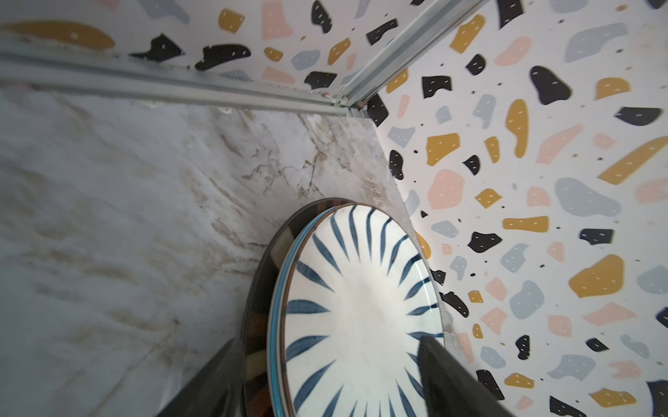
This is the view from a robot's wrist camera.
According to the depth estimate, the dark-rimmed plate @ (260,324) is 0.14 metres from the camera.
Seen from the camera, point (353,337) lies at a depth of 0.19 metres.
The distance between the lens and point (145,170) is 0.14 metres.
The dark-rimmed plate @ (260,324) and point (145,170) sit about 0.11 metres from each other.
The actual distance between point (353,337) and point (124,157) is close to 0.19 metres.
